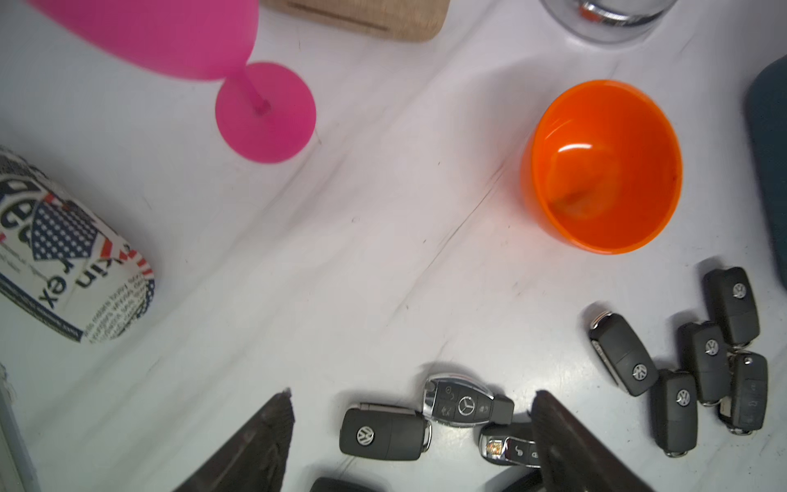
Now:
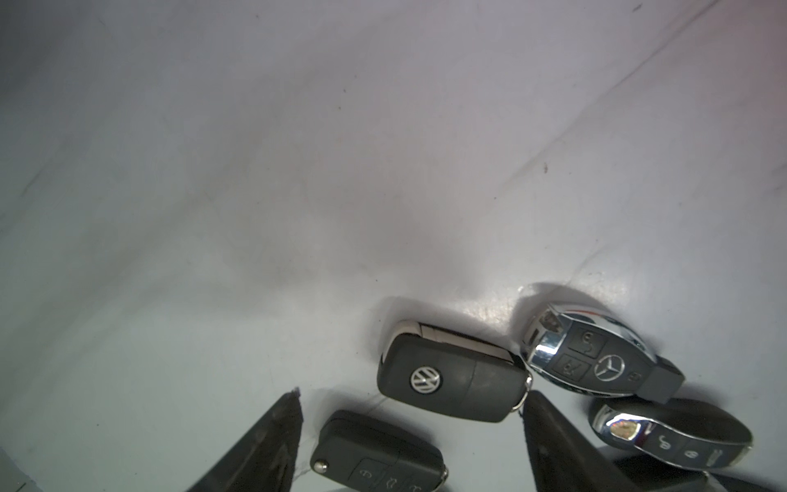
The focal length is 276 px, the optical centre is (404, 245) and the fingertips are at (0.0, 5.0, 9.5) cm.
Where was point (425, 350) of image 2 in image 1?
[362, 416]
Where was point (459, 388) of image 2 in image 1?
[385, 437]
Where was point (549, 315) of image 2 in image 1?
[427, 382]
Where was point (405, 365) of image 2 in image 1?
[352, 427]
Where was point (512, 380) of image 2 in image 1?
[416, 427]
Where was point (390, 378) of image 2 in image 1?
[344, 439]
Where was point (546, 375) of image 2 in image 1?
[436, 419]
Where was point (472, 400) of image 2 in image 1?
[395, 445]
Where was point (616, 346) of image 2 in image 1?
[466, 392]
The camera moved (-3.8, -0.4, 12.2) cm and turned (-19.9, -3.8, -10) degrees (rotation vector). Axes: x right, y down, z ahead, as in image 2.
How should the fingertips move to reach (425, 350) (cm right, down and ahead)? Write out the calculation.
In image 1: (362, 416)
Lens distortion: small
Corrected for the turn = (362, 416) rotated by (19.9, 3.8, 10) degrees = (367, 296)
Parallax in x = 367 - 425 = -58 px
Pixels from centre = 367 - 404 = -37 px
Depth = (focal length × move right - pixels from centre × move ahead) / parallax = (276 × (-3.8) - (-37) × 12.2) / (-58) = (-1048.8 - (-451.4)) / (-58) = -597.4 / (-58) = 10.3 cm
Right of the camera ≈ 0.8 cm
Down from the camera ≈ 3.7 cm
From the fingertips = (right, down, depth) - fingertips = (0.8, 3.7, 10.3) - (0.0, 5.0, 9.5) = (0.8, -1.3, 0.8) cm
Would closing now pinch that exact spot? maybe
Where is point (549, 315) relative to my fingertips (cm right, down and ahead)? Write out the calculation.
In image 1: (427, 382)
Lens distortion: small
Corrected for the turn = (427, 382) rotated by (19.9, 3.8, 10) degrees = (428, 280)
Parallax in x = 428 - 549 = -121 px
Pixels from centre = 428 - 404 = 24 px
Depth = (focal length × move right - pixels from centre × move ahead) / parallax = (276 × (-3.8) - 24 × 12.2) / (-121) = (-1048.8 - 292.8) / (-121) = -1341.6 / (-121) = 11.1 cm
Right of the camera ≈ 5.8 cm
Down from the camera ≈ 2.6 cm
From the fingertips = (right, down, depth) - fingertips = (5.8, 2.6, 11.1) - (0.0, 5.0, 9.5) = (5.8, -2.4, 1.6) cm
Would closing now pinch that exact spot? no
